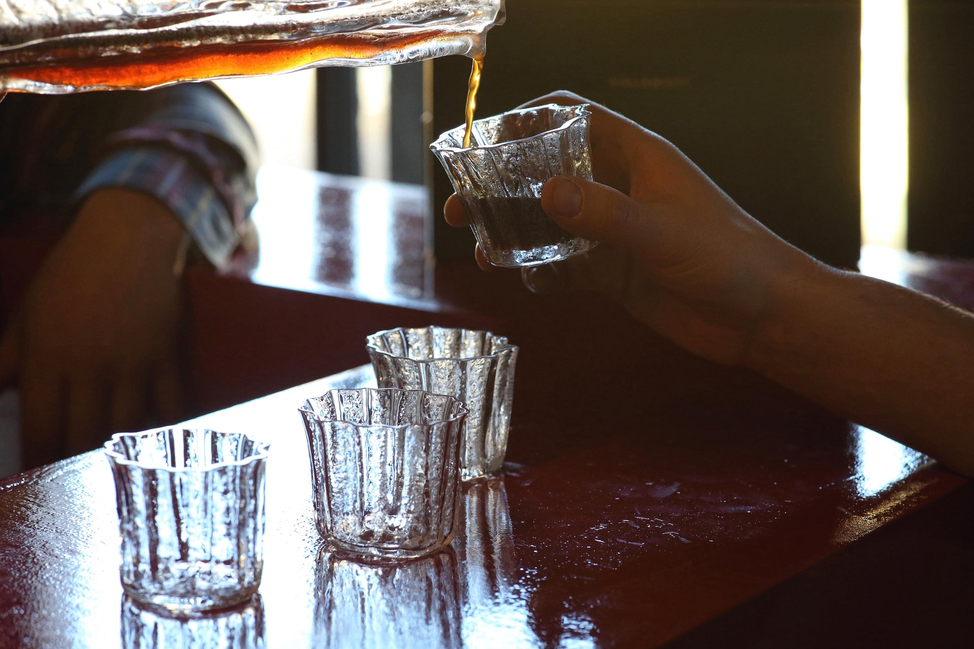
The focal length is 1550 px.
Tell me how far into the scene the textured glass cup at column 189, row 516 sits, measured from the camera. Answer: About 655 millimeters
need distance the spot at column 435, row 1 to the textured glass cup at column 189, row 516 Answer: About 274 millimeters
What's the z-distance of the spot at column 937, row 370 from the camera? Answer: About 848 millimeters
The spot at column 12, row 508 to the spot at column 937, row 370, how far? Answer: About 490 millimeters
What distance is the spot at column 12, row 508 from the camera at? Answer: About 753 millimeters
Depth estimate for the spot at column 435, row 1, please. Answer: About 748 millimeters
What's the camera's distance to the spot at column 684, row 487? Answer: About 799 millimeters
